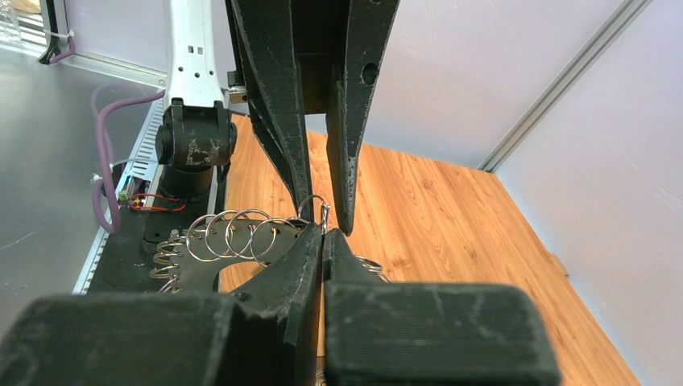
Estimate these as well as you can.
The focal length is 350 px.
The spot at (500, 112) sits 86 centimeters from the camera.
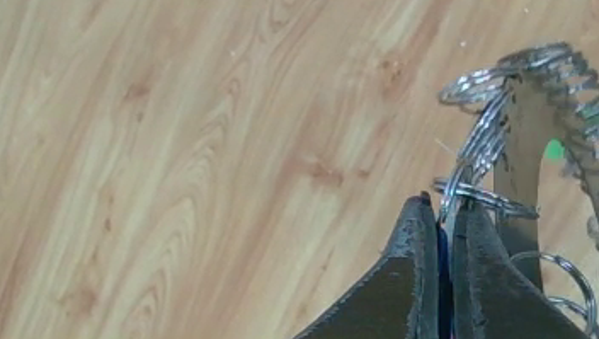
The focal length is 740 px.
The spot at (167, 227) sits 62 centimeters from the camera.
